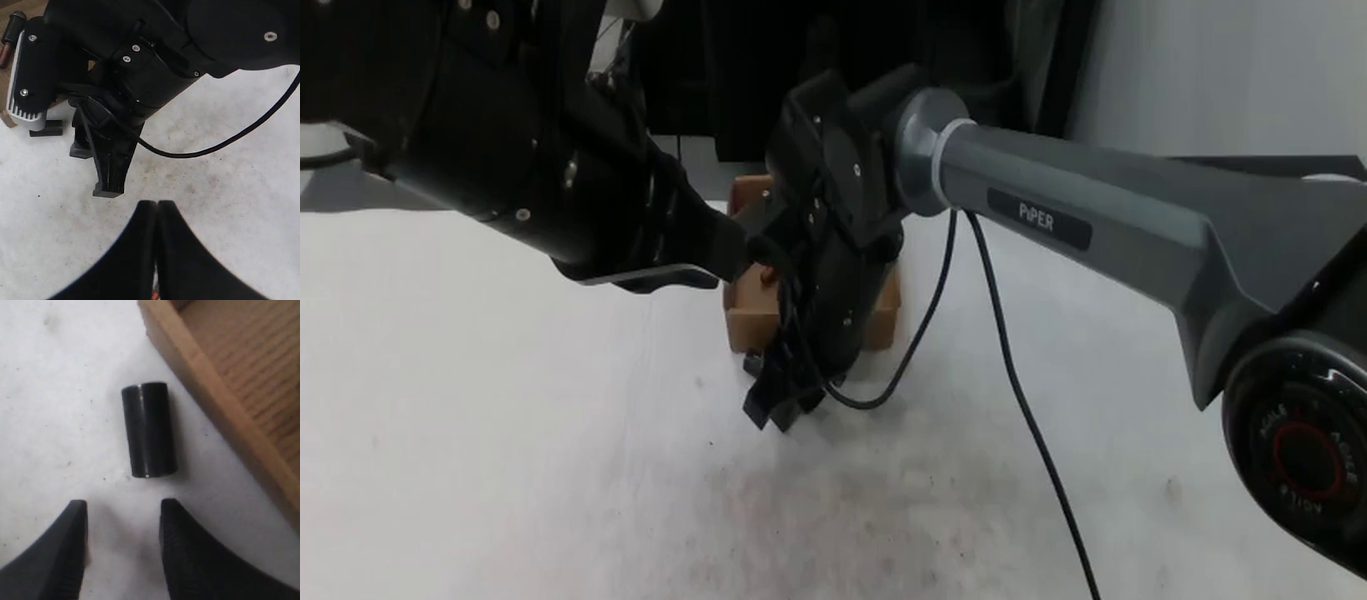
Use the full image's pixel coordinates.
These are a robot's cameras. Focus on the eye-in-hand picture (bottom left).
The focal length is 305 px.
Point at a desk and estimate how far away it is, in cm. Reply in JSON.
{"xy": [12, 393], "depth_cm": 12.8}
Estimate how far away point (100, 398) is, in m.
0.125
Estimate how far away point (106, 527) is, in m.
0.127
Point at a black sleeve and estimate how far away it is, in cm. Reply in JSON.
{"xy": [149, 430], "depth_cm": 11.0}
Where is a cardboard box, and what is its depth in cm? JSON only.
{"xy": [202, 379], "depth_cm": 8.3}
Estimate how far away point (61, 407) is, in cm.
12.7
